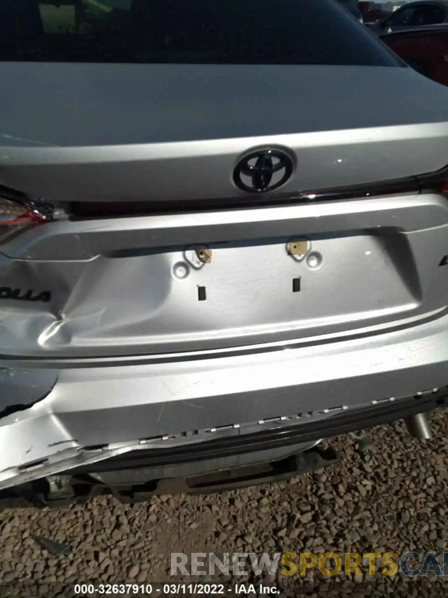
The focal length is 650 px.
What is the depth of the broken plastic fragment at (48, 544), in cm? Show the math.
Endpoints: (30, 536), (71, 549)
Actual span: about 13.8 cm
Span in pixels = sqrt((71 - 30)^2 + (549 - 536)^2) = 43 px
Distance from the camera = focal length * actual span / span in pixels = 650 * 13.8 / 43 = 208.6 cm
